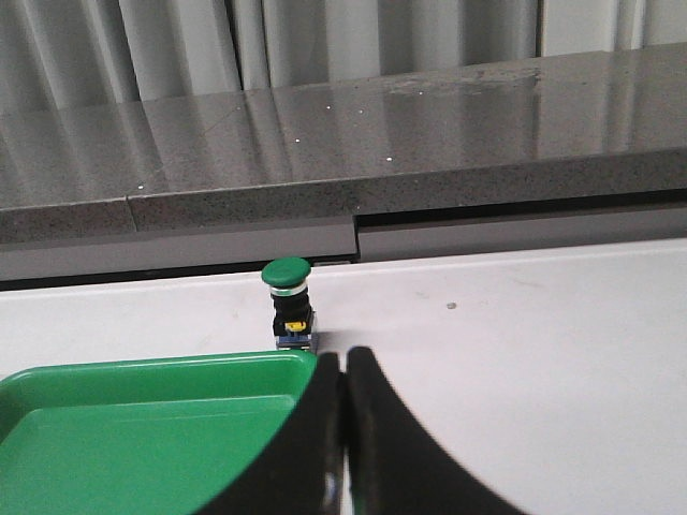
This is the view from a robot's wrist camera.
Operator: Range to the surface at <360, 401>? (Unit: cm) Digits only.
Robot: 8.9
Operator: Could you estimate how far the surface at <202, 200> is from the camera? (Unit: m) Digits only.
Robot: 0.532
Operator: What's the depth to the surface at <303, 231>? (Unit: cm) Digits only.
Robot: 55.2
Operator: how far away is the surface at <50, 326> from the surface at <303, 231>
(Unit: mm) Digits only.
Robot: 264
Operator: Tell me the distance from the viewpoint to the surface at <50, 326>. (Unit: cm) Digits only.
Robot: 52.2
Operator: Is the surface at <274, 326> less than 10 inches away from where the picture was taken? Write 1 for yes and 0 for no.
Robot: 0
